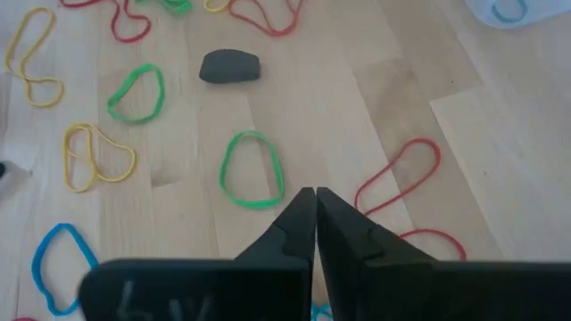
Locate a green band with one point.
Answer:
(252, 169)

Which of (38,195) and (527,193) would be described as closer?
(527,193)

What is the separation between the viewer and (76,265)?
8.75 inches

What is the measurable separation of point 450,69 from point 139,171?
0.894 feet

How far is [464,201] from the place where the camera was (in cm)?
20.3

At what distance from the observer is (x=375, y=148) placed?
0.736 ft

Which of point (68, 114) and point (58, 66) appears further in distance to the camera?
point (58, 66)

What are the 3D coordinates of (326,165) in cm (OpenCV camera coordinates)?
(3.3, 0.4, 22.4)

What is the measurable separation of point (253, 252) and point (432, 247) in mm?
175

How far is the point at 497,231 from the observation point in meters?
0.194

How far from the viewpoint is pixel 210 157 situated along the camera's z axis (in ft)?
0.785

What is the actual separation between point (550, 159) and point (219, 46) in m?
0.284

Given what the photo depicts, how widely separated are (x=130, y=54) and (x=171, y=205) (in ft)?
0.546

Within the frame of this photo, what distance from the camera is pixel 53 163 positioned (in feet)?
0.842

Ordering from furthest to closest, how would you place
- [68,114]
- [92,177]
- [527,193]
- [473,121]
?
1. [68,114]
2. [92,177]
3. [473,121]
4. [527,193]

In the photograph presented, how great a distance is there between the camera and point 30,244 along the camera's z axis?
0.764ft

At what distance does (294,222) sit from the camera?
3.05 inches

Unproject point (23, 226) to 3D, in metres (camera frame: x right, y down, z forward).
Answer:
(-0.217, 0.055, 0.240)
